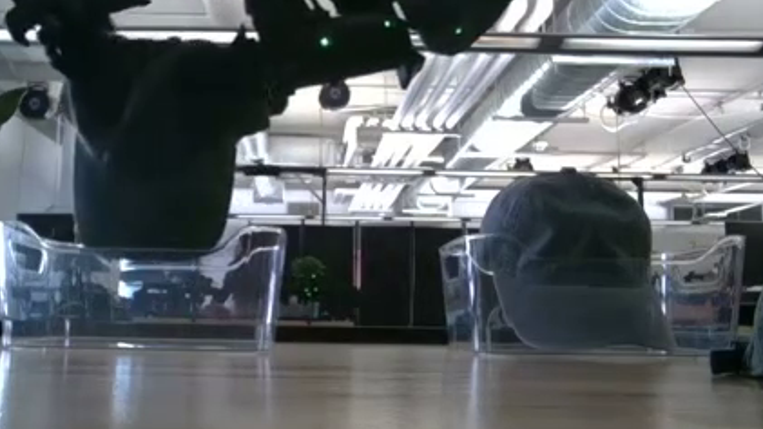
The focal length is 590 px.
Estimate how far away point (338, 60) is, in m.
0.533
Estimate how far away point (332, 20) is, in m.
0.535
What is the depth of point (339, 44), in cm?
52.9
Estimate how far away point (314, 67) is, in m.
0.535
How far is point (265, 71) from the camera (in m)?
0.480
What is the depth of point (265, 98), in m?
0.641
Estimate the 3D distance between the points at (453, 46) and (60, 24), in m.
0.346
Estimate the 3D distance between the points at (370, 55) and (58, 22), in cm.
27.2
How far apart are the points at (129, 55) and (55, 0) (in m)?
0.181
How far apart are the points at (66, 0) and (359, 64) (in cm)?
25.3
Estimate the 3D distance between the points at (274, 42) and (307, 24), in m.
0.090
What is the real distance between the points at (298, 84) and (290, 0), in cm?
7.1
